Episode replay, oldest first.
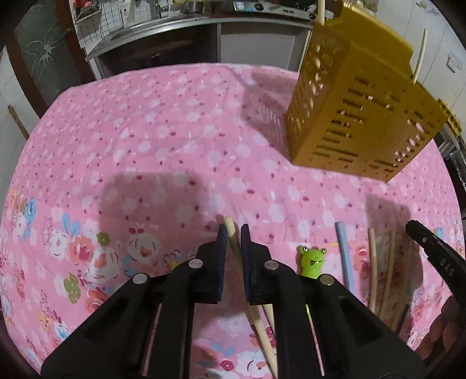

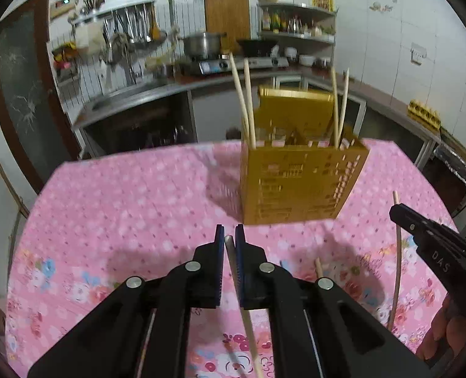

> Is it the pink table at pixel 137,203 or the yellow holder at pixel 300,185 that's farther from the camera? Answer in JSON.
{"answer": "pink table"}
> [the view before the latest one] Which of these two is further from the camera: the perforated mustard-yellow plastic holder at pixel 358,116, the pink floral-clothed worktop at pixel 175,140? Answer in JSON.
{"answer": "pink floral-clothed worktop"}
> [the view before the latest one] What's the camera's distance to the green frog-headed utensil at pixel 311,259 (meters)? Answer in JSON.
{"answer_m": 0.121}
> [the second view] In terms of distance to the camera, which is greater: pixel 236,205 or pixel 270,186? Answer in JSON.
{"answer": "pixel 236,205"}
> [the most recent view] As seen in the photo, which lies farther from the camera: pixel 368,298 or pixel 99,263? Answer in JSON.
{"answer": "pixel 99,263"}
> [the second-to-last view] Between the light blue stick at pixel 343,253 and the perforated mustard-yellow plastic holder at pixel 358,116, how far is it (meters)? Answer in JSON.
{"answer_m": 0.117}
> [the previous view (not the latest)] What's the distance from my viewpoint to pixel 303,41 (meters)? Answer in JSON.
{"answer_m": 0.818}
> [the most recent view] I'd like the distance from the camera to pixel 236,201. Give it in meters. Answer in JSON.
{"answer_m": 0.296}
